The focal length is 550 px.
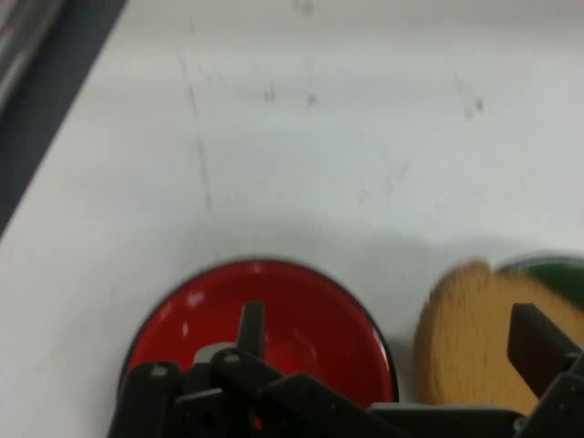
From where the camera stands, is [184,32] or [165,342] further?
[184,32]

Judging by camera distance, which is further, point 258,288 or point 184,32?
point 184,32

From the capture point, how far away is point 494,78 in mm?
419

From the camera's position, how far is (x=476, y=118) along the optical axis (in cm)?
40.7

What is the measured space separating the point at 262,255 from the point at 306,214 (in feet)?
0.14

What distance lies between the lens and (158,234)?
0.39 metres

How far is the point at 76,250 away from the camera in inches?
15.47

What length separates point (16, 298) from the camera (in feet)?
1.25

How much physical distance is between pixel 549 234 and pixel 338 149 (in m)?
0.15

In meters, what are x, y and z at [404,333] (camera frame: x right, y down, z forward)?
(0.071, 0.073, 0.350)

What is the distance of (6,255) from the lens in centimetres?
39.4

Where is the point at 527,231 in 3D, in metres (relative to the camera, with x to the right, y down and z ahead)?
(0.157, 0.009, 0.372)

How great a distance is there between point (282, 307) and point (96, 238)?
0.15 meters

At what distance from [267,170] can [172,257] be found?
9.2 cm

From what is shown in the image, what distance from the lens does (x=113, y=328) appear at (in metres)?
0.37

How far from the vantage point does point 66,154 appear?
0.42m
